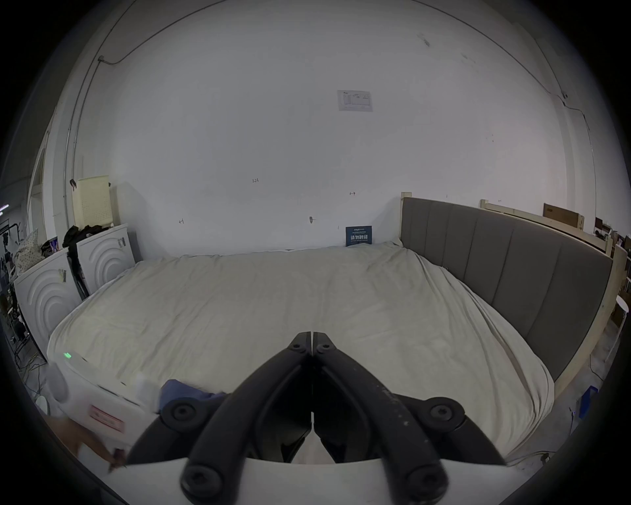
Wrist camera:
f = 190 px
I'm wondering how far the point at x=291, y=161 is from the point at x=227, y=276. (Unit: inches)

Around 30.2 in.

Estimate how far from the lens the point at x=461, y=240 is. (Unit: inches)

Looks like 21.5 in.

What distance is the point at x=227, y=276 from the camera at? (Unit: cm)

About 82.4 cm.

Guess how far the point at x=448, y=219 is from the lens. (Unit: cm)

Roughly 62.2 cm from the viewpoint.

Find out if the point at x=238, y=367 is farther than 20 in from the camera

No.

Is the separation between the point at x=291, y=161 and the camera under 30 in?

No.

